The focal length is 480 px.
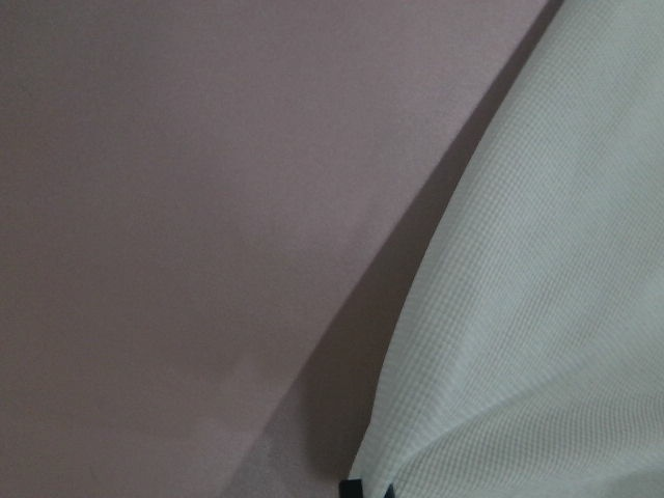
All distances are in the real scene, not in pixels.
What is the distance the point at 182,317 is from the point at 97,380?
0.107 ft

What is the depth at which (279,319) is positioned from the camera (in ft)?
0.565

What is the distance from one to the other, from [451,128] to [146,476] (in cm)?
16.8

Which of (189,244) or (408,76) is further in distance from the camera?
(408,76)

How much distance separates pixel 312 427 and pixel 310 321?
3.9cm

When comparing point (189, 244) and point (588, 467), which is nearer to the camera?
point (189, 244)

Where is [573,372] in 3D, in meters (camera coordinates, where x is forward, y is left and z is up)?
(0.196, -0.098, -0.049)

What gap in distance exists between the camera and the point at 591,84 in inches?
7.98

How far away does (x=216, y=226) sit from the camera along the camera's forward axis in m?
0.166

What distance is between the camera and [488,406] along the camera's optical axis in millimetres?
179

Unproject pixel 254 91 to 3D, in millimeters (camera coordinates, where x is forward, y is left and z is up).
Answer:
(169, 27, 56)

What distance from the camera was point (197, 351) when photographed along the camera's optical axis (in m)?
0.164

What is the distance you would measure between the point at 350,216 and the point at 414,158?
0.114 ft

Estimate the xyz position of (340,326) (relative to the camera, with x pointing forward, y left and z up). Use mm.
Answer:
(179, -3, -28)

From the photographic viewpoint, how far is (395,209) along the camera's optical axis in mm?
184

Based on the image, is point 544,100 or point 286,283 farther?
point 544,100

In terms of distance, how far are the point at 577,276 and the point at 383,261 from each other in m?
0.084

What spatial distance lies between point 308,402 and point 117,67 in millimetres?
131

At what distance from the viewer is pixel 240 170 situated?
16.8 cm

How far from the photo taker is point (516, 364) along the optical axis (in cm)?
18.4

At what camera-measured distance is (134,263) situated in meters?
0.159
